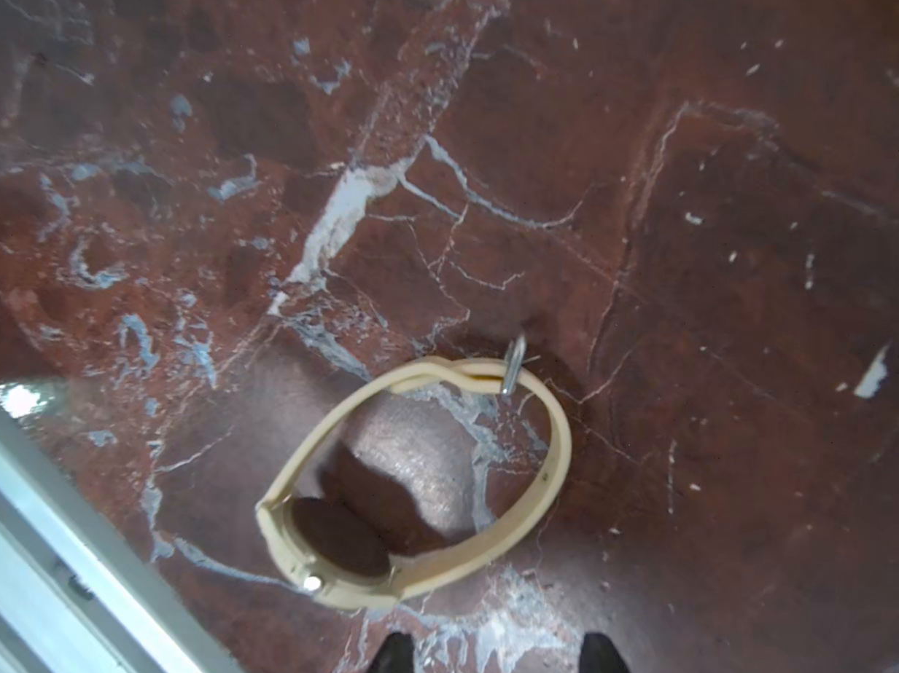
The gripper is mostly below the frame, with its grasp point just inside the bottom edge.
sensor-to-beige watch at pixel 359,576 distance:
4.6 inches
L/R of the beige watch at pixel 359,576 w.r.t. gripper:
left
